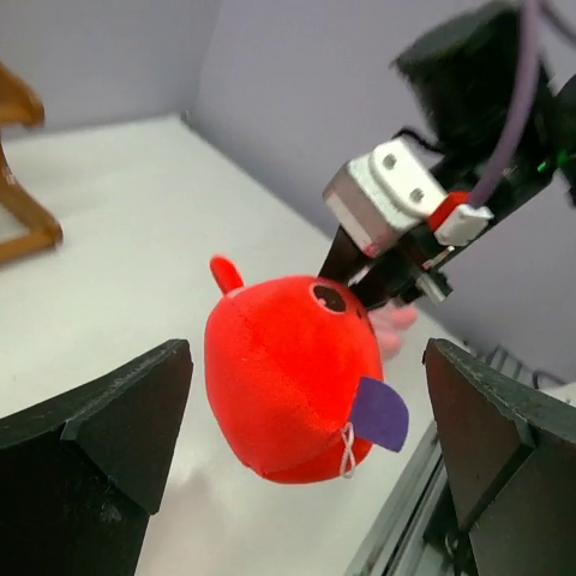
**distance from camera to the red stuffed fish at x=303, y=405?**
8.6 inches

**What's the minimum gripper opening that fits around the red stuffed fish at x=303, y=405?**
3.8 inches

